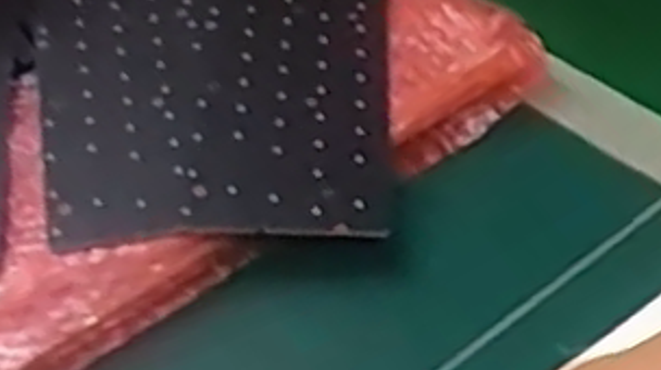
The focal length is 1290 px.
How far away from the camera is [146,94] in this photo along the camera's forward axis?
63.6 centimetres

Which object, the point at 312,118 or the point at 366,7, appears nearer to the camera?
the point at 312,118

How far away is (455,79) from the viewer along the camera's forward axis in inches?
25.08

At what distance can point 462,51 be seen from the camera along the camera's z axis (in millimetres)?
648

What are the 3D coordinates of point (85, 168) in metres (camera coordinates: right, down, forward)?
(-0.115, -0.008, 0.608)

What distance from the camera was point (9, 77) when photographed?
0.651m

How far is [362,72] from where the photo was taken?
2.117 ft

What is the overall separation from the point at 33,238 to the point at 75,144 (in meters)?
0.062

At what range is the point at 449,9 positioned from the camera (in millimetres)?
677

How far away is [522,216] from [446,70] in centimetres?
9.5

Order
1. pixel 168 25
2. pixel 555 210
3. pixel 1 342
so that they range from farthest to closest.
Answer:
1. pixel 168 25
2. pixel 555 210
3. pixel 1 342

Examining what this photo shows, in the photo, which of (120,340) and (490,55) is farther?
(490,55)

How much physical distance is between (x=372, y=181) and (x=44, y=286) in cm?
15.9

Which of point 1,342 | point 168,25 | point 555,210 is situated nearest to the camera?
point 1,342

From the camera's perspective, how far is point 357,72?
64.5cm

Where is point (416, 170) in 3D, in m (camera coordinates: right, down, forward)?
(0.042, -0.007, 0.630)

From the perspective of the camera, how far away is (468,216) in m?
0.586

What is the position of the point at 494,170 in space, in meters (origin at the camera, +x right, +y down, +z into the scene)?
(0.078, -0.007, 0.616)

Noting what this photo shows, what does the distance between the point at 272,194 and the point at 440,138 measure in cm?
9.7

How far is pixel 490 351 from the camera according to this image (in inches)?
21.56

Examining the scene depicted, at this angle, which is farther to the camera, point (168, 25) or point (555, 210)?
point (168, 25)

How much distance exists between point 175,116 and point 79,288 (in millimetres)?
113

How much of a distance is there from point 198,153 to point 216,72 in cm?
6.0
